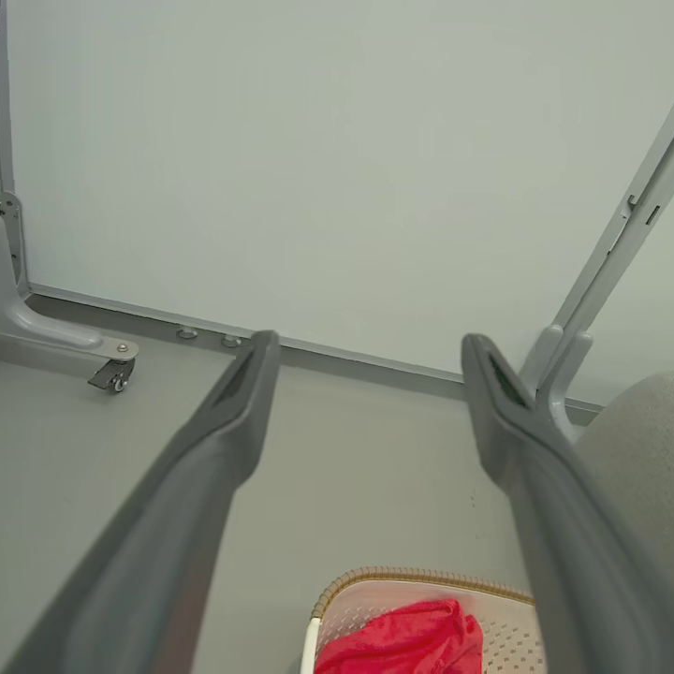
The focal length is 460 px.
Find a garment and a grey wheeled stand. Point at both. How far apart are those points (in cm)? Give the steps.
Garment: pixel (424, 639), depth ≈ 44.4 cm
Grey wheeled stand: pixel (21, 324), depth ≈ 67.7 cm
Gap in the image plane ≈ 64.8 cm
Depth gap = 67.7 - 44.4 = 23.3 cm
Total distance = √(gap in the image plane² + depth gap²) = √(64.8² + 23.3²) = 68.9 cm
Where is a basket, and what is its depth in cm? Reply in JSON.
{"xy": [370, 591], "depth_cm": 45.9}
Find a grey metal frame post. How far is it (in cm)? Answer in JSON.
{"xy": [557, 354], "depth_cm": 91.0}
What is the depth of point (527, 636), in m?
0.49
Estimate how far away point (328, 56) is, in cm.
62.9
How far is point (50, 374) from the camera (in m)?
0.74
